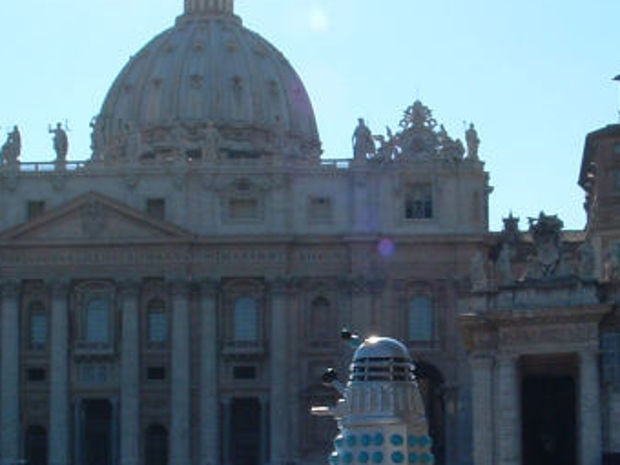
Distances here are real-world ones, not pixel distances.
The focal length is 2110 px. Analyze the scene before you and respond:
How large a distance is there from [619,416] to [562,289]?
4.46 meters

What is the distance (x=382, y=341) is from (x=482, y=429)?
48007mm

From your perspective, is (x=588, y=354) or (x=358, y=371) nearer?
(x=358, y=371)

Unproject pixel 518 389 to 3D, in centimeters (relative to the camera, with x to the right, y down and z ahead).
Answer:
(679, 510, 6832)

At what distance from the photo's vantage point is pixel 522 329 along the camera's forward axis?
223 ft

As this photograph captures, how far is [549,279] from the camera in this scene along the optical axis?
67783 mm

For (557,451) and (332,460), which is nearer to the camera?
(332,460)

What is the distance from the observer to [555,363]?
69.6 m

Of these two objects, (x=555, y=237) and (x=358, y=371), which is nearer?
(x=358, y=371)

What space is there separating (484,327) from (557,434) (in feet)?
18.1

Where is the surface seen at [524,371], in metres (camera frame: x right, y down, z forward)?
(7.19, 4.65, 70.56)

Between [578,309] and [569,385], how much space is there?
5.57 meters

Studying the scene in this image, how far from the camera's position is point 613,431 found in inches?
2617

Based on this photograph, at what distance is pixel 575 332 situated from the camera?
220 feet

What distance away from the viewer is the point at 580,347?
67.1 metres

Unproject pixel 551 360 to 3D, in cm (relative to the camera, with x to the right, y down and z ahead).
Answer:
(795, 420, 6909)

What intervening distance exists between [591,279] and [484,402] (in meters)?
5.65

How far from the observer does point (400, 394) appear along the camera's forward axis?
21.8 metres

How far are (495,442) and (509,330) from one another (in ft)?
12.2

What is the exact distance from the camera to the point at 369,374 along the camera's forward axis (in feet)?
71.2

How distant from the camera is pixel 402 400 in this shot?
857 inches
